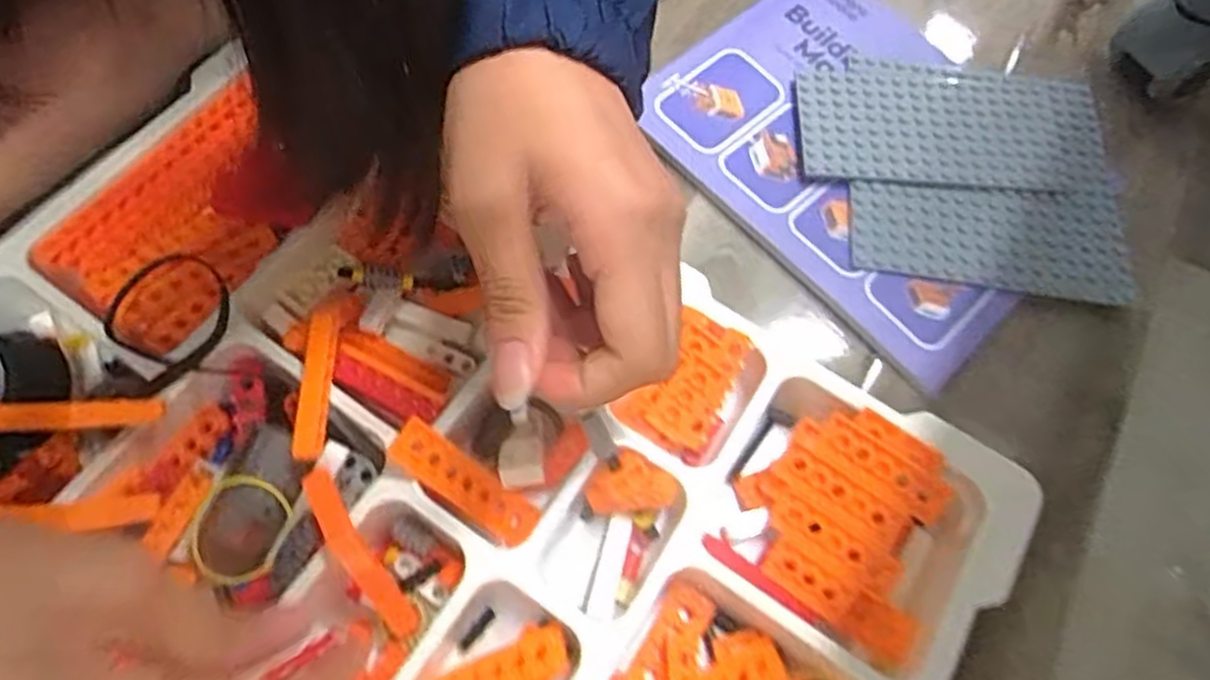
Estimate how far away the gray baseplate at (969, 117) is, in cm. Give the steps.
Edge pixels: (795, 117), (1102, 133)
Actual size ≈ 14.8 cm
Size in the image = √((1102 − 795)² + (133 − 117)²) = 307 px
Focal length ≈ 780 px
Distance from the camera = focal length × actual size / size in the image = 780 × 14.8 / 307 = 37.6 cm
